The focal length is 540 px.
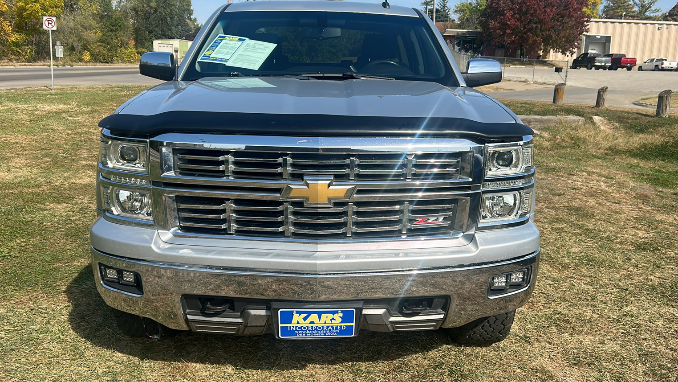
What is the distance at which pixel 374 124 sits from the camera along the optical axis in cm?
219

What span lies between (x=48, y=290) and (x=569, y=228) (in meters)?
4.34

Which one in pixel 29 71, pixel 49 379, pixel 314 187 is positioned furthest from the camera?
pixel 29 71

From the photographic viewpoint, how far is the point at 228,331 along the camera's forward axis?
2372 mm

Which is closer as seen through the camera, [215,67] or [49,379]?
[49,379]

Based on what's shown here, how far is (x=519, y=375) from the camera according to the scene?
2.71m

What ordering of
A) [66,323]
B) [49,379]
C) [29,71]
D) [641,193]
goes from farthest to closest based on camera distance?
1. [29,71]
2. [641,193]
3. [66,323]
4. [49,379]

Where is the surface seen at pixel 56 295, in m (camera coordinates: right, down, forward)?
(-1.78, 0.66, 3.46)

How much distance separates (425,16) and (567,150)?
6.47 meters

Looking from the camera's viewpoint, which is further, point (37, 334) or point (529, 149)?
point (37, 334)

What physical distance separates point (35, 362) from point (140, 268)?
0.96m

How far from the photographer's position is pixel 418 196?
226cm

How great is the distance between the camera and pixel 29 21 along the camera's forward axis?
4248 centimetres

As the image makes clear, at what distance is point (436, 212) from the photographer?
2328mm

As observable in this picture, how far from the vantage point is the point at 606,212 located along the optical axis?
18.5 ft

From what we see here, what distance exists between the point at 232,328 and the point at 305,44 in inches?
81.0

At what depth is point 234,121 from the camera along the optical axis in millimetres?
2180

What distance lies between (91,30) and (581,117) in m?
49.4

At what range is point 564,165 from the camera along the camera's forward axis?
814 cm

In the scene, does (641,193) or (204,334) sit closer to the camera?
(204,334)

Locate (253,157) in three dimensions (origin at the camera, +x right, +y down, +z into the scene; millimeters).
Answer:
(-341, -136, 2189)

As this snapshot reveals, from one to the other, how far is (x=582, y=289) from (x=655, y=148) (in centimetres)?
706

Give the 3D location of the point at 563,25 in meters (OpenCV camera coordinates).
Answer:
(20.68, -15.26, 49.91)
